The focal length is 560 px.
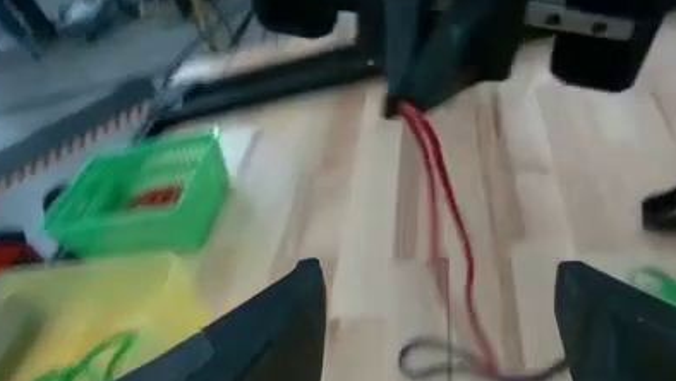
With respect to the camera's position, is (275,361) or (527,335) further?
(527,335)

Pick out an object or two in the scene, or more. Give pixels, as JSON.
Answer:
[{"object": "red rubber band", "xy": [443, 217]}]

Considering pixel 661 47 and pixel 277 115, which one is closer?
pixel 661 47

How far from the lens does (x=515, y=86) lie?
1.724ft

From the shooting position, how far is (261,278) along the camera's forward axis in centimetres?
45.0

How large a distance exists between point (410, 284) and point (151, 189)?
323mm

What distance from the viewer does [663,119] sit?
421 millimetres

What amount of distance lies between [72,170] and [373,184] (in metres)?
2.614

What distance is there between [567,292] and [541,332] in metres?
0.252

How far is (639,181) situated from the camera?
383 millimetres

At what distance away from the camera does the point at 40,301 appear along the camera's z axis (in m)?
0.473

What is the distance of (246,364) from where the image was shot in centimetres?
6.8

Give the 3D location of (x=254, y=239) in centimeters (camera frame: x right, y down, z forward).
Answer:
(-7.1, 4.2, 49.1)

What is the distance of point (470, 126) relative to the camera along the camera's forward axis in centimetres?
50.3

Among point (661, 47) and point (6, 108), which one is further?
point (6, 108)

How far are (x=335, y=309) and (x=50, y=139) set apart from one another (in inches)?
124.34

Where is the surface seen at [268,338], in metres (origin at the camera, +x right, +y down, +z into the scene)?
(-0.009, 0.020, 0.074)

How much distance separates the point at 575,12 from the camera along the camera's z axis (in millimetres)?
231
